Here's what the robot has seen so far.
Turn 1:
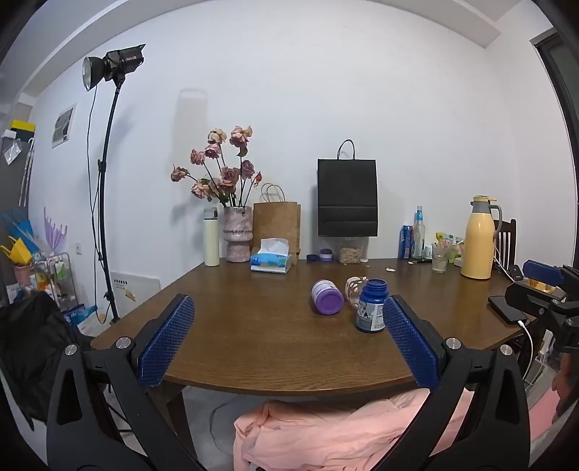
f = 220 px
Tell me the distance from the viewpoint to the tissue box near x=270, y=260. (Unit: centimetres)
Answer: 79.9
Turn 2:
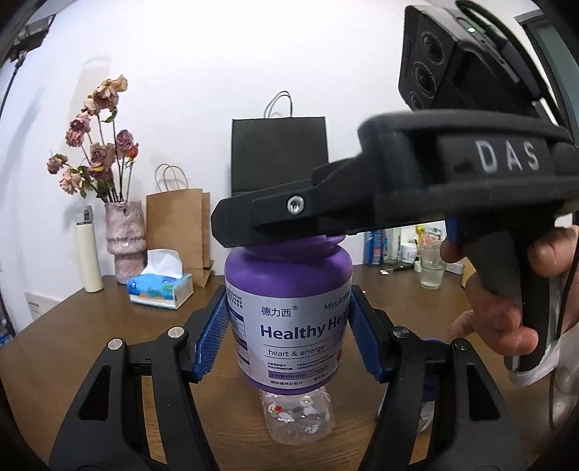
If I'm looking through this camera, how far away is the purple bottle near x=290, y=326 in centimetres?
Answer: 8.3
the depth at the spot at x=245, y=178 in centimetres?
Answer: 54.1
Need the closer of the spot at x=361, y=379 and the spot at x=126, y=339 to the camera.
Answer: spot at x=361, y=379
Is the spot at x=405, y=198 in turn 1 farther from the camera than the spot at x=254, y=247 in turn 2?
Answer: yes
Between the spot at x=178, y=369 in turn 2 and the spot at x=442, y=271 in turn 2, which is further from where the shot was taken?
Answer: spot at x=442, y=271 in turn 2
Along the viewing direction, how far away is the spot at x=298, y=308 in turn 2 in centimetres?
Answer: 8.2
